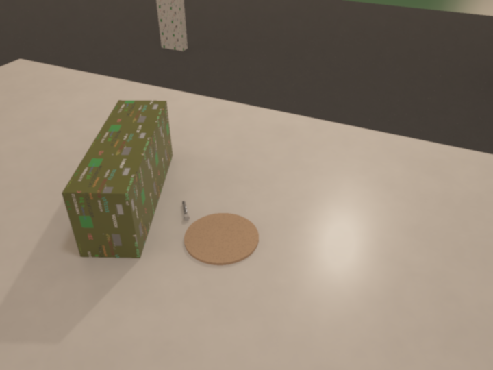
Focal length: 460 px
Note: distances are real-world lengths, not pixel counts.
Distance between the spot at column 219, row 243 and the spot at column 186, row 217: 0.069 meters
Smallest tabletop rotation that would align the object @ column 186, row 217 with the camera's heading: 12 deg
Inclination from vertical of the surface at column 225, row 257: 90 deg
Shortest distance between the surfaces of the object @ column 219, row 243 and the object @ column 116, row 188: 0.050 meters
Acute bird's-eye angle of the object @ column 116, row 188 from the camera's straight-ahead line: 2 deg
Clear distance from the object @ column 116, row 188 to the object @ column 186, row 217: 0.036 meters
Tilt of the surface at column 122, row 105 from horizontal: 0 deg
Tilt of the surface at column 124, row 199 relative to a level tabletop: 90 deg
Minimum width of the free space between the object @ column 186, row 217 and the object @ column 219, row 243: 0.010 meters
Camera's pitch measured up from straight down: 55 deg
